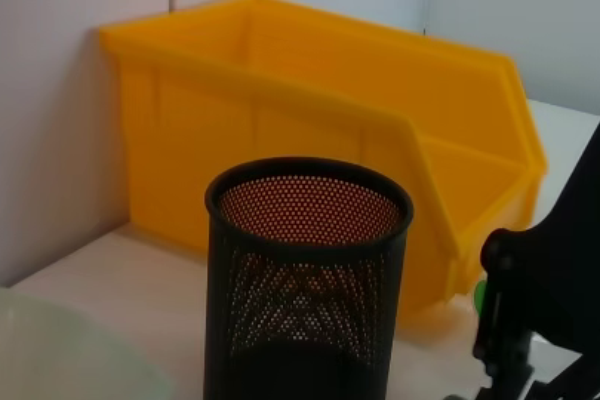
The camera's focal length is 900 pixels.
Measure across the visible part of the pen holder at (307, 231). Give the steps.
True span ≈ 7.5 cm
Opposite edges: (208, 311), (395, 313)
Apparent span = sqrt((395 - 208)^2 + (313 - 311)^2) = 187 px
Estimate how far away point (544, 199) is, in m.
0.65
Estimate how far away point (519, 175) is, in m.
0.53
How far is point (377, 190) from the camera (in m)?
0.39
